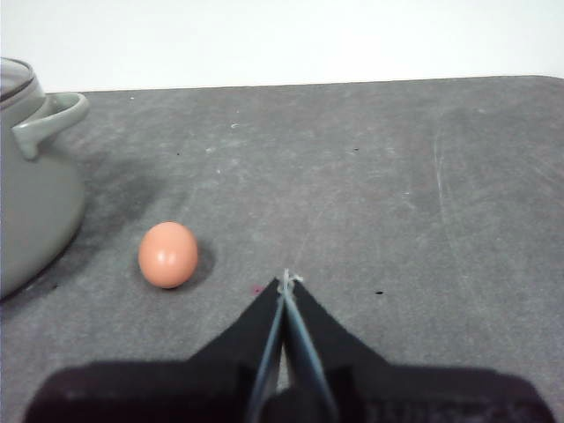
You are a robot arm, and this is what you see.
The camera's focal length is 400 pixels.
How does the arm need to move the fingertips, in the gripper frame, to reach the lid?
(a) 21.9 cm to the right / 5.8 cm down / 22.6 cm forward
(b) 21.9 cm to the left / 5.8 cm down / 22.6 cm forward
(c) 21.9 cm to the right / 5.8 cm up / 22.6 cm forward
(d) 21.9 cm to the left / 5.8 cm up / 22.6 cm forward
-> (d) 21.9 cm to the left / 5.8 cm up / 22.6 cm forward
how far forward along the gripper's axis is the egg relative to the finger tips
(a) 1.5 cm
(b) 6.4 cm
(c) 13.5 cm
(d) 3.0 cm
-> (c) 13.5 cm
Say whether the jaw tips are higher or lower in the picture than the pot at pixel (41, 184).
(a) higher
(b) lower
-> (b) lower
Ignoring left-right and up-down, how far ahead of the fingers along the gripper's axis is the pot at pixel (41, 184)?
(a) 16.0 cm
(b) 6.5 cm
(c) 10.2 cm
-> (a) 16.0 cm
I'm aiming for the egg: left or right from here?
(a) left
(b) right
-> (a) left
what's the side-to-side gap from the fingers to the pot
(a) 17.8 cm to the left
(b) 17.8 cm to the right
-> (a) 17.8 cm to the left
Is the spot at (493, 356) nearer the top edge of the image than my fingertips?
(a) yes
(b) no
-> (b) no
